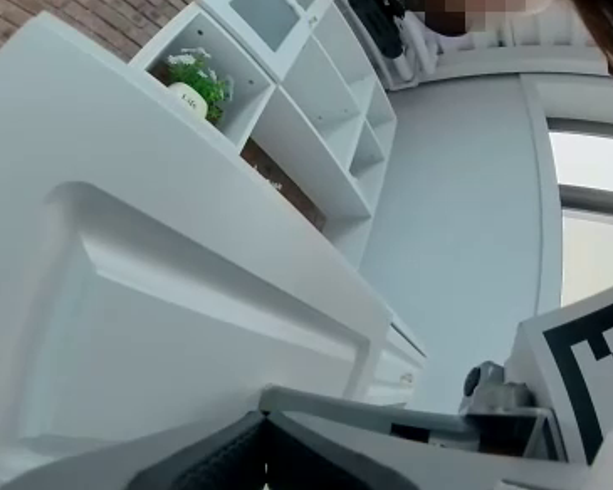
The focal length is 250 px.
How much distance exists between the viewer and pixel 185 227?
11.6 cm

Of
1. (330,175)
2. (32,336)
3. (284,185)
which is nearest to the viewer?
(32,336)

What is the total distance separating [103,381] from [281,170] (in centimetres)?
110.3

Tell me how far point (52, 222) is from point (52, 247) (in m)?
0.01

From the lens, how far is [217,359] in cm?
12.6

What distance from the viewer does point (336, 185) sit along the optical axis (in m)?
1.05

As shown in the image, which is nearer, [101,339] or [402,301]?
[101,339]

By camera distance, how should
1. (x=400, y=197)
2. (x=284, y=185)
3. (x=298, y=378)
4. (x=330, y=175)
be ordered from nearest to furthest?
(x=298, y=378) → (x=330, y=175) → (x=284, y=185) → (x=400, y=197)

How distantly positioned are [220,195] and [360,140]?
1.21m

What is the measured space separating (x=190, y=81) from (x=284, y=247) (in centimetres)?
58.8

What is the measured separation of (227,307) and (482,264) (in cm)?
131.3

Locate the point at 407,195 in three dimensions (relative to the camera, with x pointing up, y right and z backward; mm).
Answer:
(298, 592, -1497)

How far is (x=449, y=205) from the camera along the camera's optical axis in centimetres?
133.9

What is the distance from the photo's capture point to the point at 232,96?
702mm

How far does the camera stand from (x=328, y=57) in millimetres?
864

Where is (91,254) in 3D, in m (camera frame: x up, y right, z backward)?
(-0.001, -0.097, -0.091)

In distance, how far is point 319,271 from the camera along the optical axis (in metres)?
0.18

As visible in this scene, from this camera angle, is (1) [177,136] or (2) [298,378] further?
(2) [298,378]

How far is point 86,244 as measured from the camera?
90mm

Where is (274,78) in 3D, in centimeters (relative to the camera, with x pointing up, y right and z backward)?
(45.9, -7.3, -64.8)

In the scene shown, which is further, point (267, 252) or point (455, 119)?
point (455, 119)

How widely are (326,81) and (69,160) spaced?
42.77 inches

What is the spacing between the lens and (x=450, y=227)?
1274 millimetres
